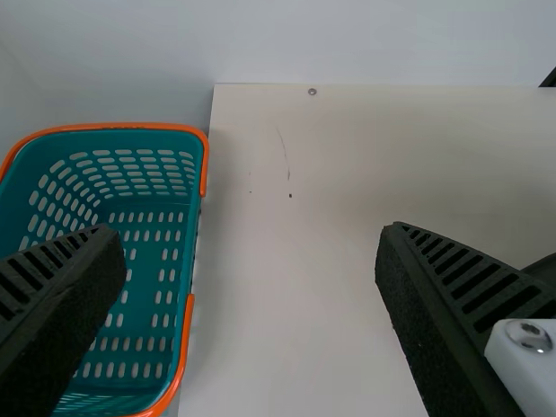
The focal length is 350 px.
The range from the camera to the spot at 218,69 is 59 cm.
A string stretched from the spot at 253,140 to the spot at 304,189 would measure 12 cm.
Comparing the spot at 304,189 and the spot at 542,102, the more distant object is the spot at 542,102.
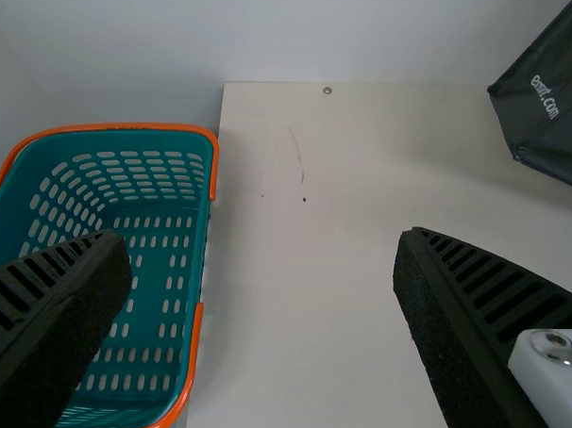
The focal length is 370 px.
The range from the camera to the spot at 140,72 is 60 cm.
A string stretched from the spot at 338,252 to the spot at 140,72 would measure 44 cm.
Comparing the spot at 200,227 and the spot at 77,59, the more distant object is the spot at 77,59.
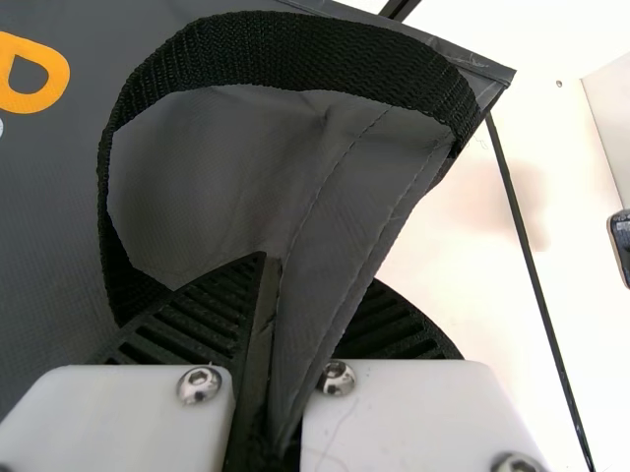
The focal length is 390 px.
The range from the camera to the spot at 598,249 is 62 cm.
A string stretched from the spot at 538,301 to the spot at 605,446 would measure 21 cm.
